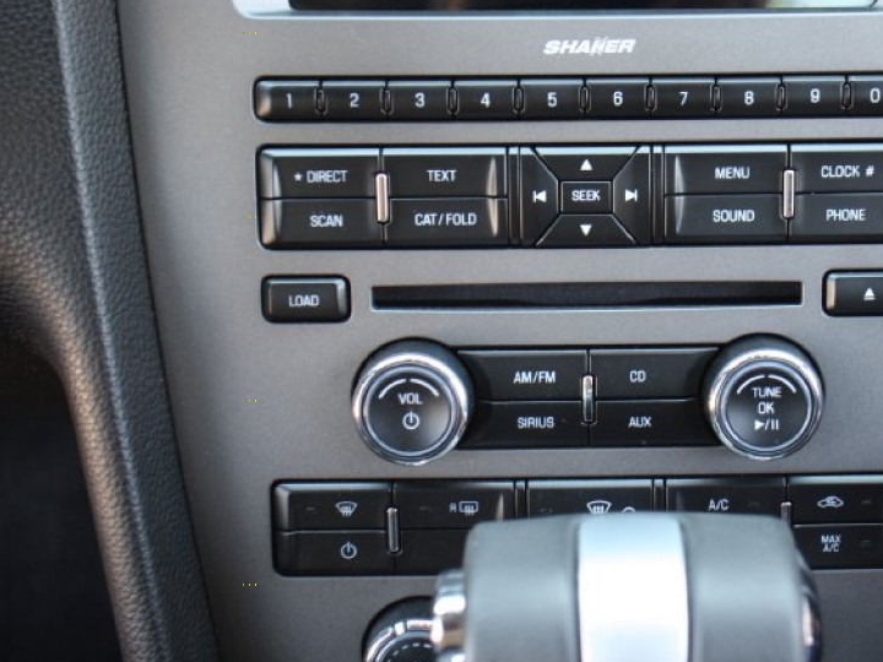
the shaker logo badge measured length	2.6 cm.
